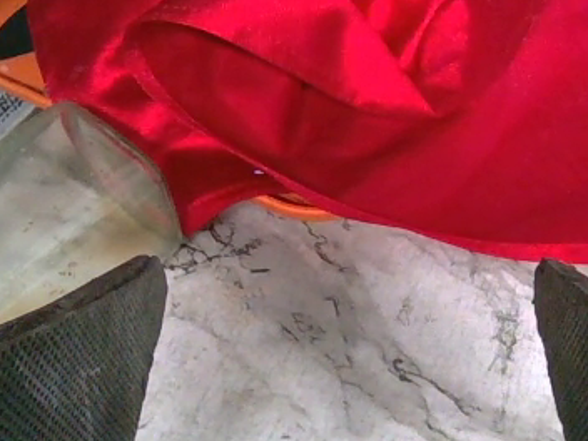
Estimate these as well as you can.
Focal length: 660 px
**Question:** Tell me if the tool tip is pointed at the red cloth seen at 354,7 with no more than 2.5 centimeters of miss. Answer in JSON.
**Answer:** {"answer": true}

